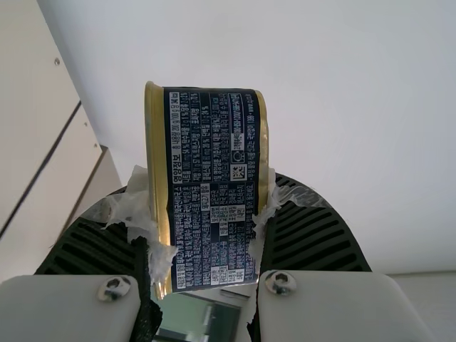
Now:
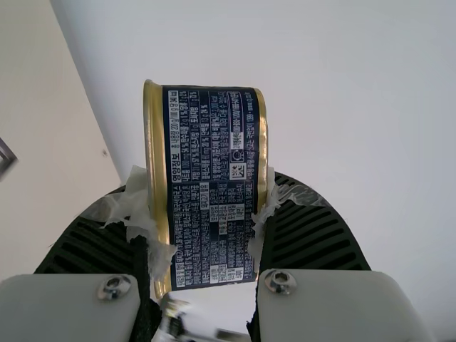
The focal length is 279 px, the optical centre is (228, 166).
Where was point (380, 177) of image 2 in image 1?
[354, 131]
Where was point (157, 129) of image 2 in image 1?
moved
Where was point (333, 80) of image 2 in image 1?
[328, 15]
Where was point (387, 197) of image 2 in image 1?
[355, 152]
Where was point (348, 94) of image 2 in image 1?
[342, 36]
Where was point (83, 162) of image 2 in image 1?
[32, 67]
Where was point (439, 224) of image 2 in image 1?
[396, 184]
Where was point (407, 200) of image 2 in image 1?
[373, 158]
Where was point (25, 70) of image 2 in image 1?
out of view
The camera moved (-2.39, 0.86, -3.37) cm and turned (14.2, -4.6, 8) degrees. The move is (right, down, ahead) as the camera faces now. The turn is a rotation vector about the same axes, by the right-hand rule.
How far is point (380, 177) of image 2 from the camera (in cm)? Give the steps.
Same point in image 1: (354, 131)
Lens distortion: small
Corrected for the turn = (354, 131) rotated by (-14.2, 4.6, -8) degrees = (379, 181)
Parallax in y = 181 - 177 = 4 px, too small to triangulate
Depth by eye ≈ 70.0 cm
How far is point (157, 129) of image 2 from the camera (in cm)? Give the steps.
Same point in image 1: it moved, so can't triangulate
Depth by eye ≈ 9.8 cm
